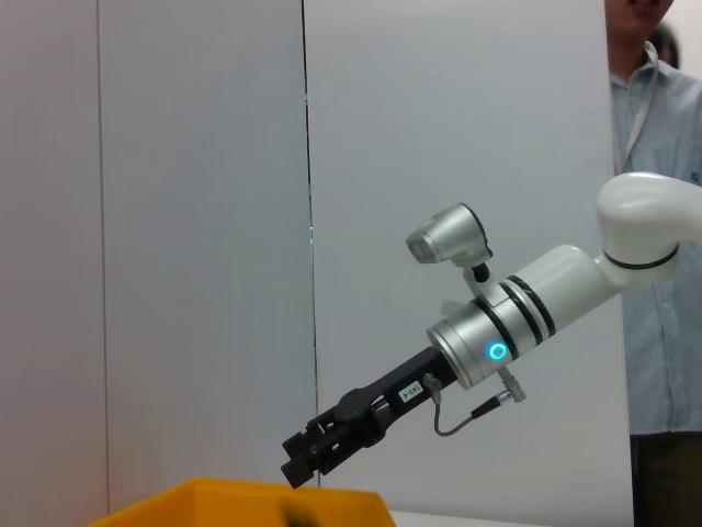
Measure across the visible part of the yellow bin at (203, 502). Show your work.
Actual span ~ 19.6 cm
Opposite edges: (139, 502), (383, 502)
Span in the image = 383 - 139 = 244 px
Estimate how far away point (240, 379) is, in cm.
74.4
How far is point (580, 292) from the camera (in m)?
0.575
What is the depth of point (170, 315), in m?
0.636
